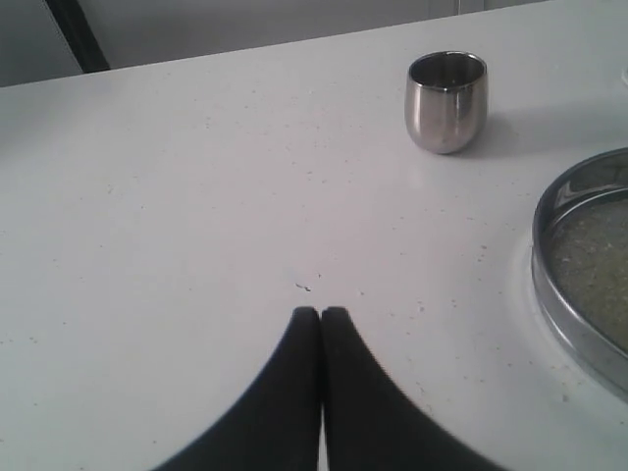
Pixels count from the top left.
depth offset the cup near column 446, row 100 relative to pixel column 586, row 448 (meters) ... 0.161
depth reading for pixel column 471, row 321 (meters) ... 0.326
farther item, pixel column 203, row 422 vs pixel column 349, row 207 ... pixel column 349, row 207
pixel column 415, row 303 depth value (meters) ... 0.343
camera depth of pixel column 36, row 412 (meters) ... 0.320
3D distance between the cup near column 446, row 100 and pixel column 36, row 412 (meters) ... 0.388
